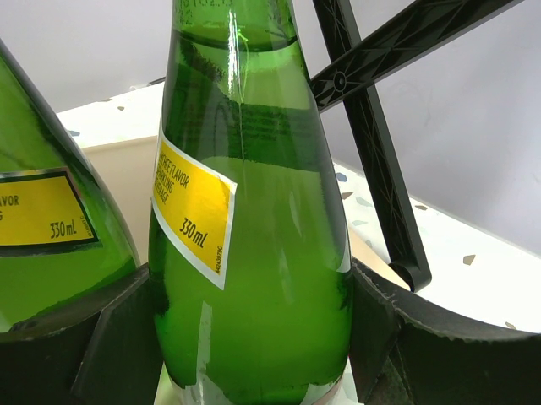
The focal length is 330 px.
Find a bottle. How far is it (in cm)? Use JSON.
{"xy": [250, 261], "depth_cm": 8.1}
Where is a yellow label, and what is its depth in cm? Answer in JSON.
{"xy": [194, 196], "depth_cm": 8.0}
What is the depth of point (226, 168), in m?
0.08
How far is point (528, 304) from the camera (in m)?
0.25
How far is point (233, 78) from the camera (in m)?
0.08
